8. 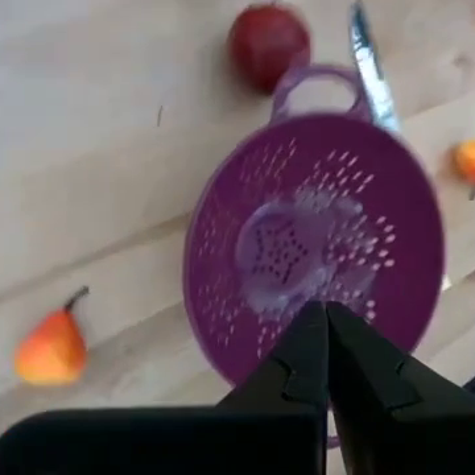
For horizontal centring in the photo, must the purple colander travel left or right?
left
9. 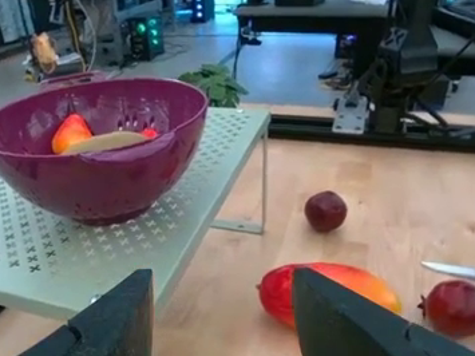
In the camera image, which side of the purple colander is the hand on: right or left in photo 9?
right
